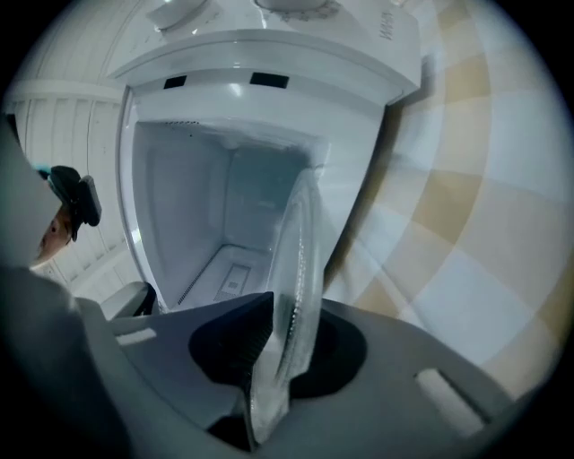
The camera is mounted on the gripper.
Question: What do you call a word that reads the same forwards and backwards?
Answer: A palindrome

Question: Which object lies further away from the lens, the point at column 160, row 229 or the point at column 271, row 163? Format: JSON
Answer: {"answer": "point at column 271, row 163"}

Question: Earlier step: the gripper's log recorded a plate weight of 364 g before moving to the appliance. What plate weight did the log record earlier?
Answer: 364 g

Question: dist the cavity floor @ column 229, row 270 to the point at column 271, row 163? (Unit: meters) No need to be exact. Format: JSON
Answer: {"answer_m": 0.30}

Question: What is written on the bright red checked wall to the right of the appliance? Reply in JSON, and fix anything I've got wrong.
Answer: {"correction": "The checked surface on the right is not bright red; it is white and tan or yellowish.", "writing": "none visible"}

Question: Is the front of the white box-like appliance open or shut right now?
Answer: Open

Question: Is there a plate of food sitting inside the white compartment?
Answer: No, there is no plate of food inside the compartment.

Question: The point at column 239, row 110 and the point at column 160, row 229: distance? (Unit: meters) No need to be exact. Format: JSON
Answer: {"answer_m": 0.20}

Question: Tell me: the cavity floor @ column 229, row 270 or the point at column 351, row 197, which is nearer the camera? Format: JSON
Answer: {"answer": "point at column 351, row 197"}

